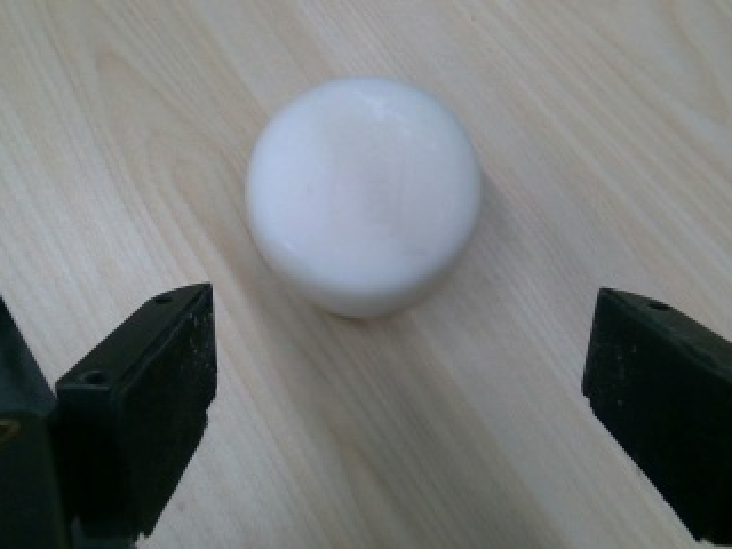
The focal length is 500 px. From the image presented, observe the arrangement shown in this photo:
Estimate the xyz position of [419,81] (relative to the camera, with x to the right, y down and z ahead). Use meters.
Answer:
(0.019, -0.068, 0.175)

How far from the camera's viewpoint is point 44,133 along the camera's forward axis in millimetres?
167

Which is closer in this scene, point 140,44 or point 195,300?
point 195,300

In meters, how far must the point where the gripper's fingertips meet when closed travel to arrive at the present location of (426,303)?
0.050

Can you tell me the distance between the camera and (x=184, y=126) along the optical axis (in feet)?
0.556

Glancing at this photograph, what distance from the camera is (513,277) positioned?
0.163 meters

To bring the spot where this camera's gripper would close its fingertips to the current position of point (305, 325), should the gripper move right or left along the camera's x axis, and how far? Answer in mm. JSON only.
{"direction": "left", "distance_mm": 25}

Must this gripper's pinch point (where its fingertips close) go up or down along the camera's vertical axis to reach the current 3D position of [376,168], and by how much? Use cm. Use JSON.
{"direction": "up", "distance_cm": 3.4}

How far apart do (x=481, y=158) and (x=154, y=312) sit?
12.5 centimetres

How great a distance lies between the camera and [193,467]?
149mm

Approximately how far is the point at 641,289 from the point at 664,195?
34mm

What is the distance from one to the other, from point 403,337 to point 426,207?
0.048 meters

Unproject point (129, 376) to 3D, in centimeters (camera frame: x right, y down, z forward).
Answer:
(-3.1, 1.3, 6.4)

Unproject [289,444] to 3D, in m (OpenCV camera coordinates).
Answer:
(-0.024, 0.052, 0.152)

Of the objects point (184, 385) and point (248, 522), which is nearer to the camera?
point (184, 385)

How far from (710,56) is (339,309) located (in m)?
0.163

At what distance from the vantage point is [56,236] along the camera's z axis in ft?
0.529

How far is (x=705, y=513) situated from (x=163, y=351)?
7.9 centimetres

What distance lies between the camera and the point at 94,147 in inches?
6.58

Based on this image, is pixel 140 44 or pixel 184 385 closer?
pixel 184 385

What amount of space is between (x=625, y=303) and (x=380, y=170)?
6.8 cm

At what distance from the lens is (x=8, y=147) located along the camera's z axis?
0.166 meters

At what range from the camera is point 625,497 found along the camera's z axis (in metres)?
0.152

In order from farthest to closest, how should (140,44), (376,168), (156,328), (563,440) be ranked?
(140,44), (563,440), (376,168), (156,328)

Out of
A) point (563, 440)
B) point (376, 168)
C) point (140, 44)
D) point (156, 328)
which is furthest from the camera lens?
point (140, 44)

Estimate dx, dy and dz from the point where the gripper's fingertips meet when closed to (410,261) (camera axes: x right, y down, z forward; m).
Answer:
(0.006, -0.010, 0.014)

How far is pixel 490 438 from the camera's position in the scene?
0.505 ft
